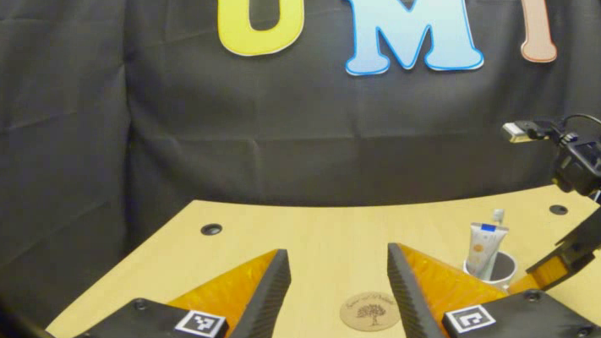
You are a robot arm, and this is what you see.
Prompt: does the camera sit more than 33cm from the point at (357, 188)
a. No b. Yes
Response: b.

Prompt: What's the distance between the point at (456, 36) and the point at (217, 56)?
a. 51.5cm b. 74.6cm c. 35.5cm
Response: b.

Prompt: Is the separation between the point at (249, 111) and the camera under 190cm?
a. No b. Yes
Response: b.

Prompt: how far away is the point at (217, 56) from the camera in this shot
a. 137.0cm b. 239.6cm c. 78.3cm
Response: c.

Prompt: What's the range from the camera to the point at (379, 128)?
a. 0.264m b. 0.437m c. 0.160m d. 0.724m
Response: d.

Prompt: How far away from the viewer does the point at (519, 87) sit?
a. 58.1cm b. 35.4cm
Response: a.

